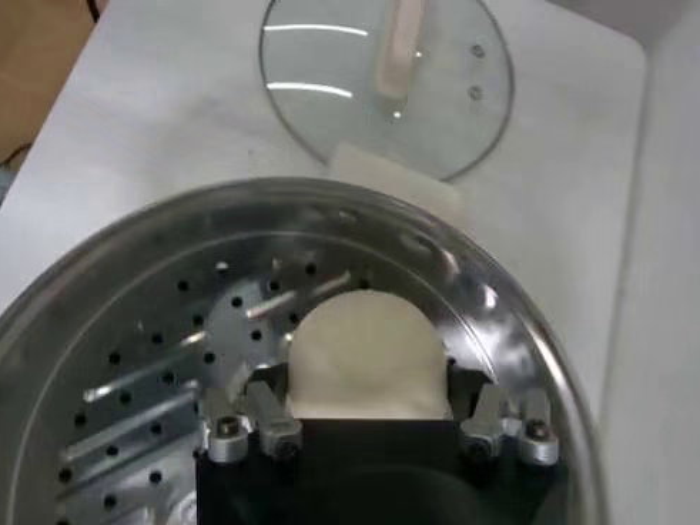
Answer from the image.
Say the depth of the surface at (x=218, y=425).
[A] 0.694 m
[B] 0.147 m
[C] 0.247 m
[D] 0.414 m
B
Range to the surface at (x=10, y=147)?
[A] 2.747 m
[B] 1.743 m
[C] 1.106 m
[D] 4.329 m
C
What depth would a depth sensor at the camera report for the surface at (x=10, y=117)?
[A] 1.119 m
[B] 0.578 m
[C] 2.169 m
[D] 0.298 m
A
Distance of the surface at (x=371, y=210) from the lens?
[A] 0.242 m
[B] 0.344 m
A
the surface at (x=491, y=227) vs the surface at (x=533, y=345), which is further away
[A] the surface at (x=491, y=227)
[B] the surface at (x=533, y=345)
A
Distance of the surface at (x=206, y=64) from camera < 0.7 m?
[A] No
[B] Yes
B
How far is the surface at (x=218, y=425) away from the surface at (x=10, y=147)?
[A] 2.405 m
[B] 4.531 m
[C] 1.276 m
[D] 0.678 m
C
